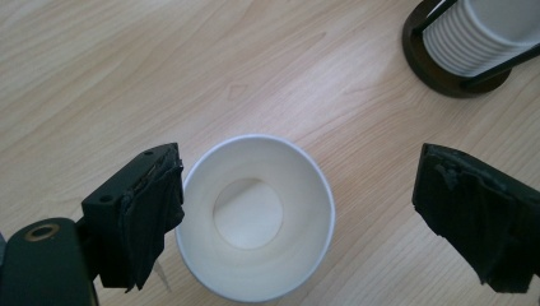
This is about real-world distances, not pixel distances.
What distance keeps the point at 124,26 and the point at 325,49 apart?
0.587ft

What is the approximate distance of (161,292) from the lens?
19.5 centimetres

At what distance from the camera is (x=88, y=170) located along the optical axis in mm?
209

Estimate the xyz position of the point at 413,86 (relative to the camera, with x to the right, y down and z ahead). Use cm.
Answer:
(13.4, -6.3, 25.7)

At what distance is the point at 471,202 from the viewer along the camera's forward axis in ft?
0.238

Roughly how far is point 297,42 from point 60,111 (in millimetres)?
206

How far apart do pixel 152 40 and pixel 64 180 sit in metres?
0.133

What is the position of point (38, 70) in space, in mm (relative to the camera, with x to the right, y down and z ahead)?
(-186, -66, 221)

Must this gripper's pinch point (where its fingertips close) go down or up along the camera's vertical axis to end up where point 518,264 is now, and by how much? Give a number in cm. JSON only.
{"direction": "down", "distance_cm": 1.8}

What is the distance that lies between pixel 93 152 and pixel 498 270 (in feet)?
0.795

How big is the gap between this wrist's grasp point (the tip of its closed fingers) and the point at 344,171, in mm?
130

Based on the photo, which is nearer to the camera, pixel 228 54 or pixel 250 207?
pixel 250 207

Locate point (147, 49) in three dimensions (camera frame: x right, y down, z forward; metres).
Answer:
(-0.105, -0.089, 0.235)

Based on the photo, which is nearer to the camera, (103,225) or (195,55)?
(103,225)

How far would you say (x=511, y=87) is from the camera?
270mm

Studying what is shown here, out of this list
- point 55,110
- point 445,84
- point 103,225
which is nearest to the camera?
point 103,225

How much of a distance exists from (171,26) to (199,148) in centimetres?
11.4

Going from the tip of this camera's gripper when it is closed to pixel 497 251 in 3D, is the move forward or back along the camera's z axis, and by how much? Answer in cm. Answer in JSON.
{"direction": "back", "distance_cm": 4.7}

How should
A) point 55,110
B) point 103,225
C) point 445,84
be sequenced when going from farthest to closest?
1. point 445,84
2. point 55,110
3. point 103,225

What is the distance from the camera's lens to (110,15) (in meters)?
0.238

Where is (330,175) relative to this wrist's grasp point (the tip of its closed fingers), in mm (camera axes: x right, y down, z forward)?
(40, 11, 116)

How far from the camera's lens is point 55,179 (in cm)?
20.5

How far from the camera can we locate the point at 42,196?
201 millimetres

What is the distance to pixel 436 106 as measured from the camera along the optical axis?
255 millimetres

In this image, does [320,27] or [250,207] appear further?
[320,27]

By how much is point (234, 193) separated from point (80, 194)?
0.114 m

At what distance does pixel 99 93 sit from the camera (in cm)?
22.2
